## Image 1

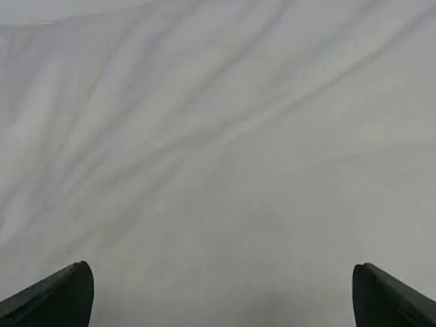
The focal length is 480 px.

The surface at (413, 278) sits 8.6 in from the camera.
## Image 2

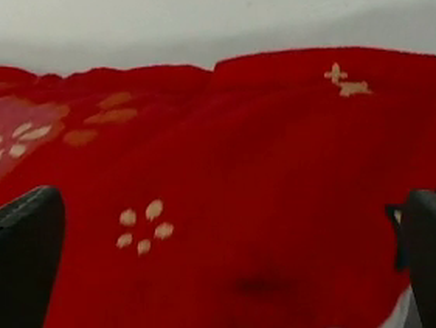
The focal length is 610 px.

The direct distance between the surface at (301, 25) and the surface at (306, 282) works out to 8.8 in.
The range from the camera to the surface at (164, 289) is 9.2 in.
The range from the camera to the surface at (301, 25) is 15.8 in.
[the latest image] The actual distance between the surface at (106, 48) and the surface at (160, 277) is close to 12.5 in.
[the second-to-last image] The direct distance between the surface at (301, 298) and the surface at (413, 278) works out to 2.2 in.
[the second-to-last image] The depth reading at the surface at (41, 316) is 4.3 in.
